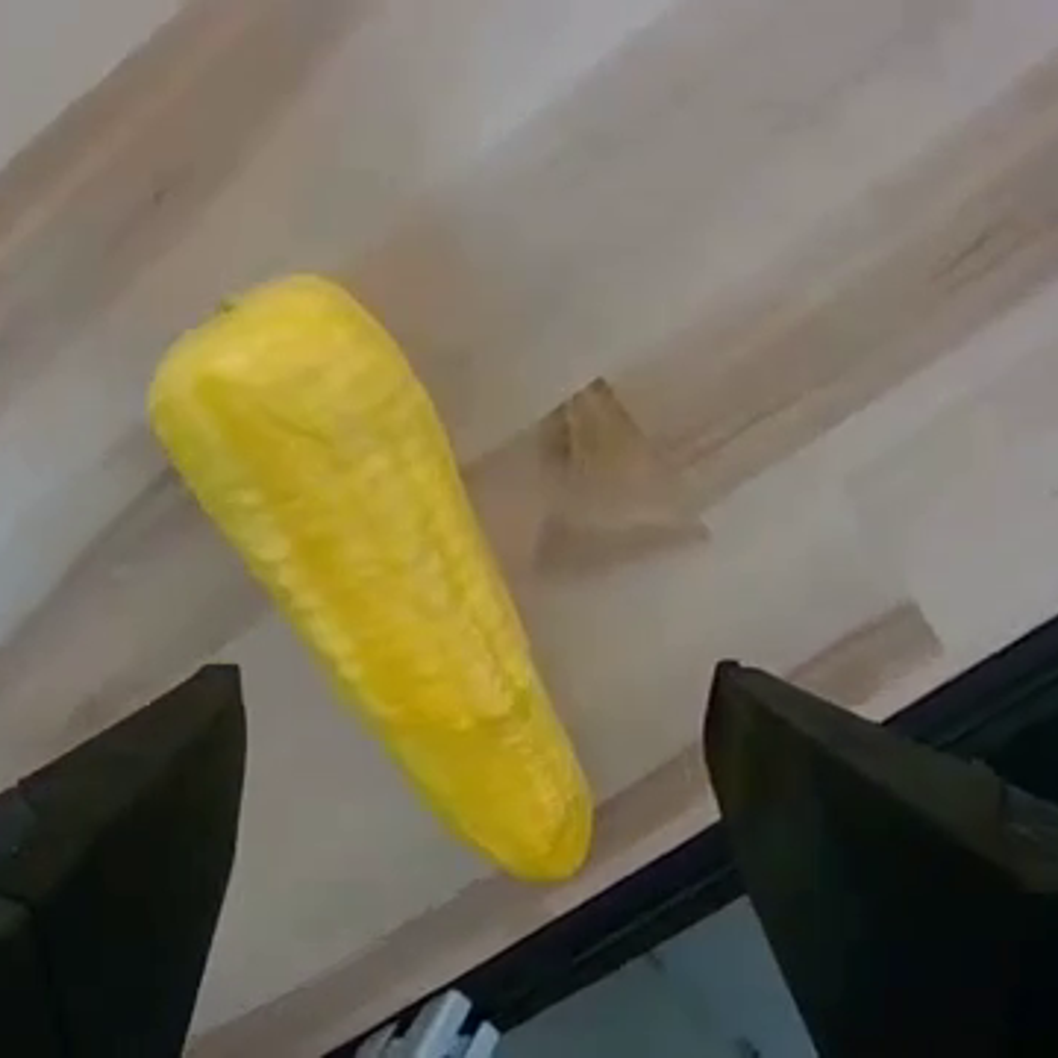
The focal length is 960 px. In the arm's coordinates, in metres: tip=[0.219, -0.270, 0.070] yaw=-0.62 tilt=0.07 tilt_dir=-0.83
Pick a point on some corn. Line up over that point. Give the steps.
Corn: pixel (371, 574)
Going straight down, the gripper lands at: (442, 572)
Gap right in the image ~ -0.011 m
Gap up in the image ~ 0.001 m
Image right, in the arm's axes = (cos(yaw), sin(yaw)) = (cos(-0.62), sin(-0.62)) = (0.814, -0.581)
Image up, in the arm's axes = (-sin(yaw), cos(yaw)) = (0.581, 0.814)
Move = gap right * image right + gap up * image up = -0.011 * (0.814, -0.581) + 0.001 * (0.581, 0.814) = (-0.008, 0.007) m
Goal = tip + move = (0.219, -0.270) + (-0.008, 0.007) = (0.211, -0.263) m
Length of the move = sqrt((-0.008)**2 + 0.007**2) = 0.011 m
Already lined up (within 0.02 m)? 0.011 < 0.02, so yes
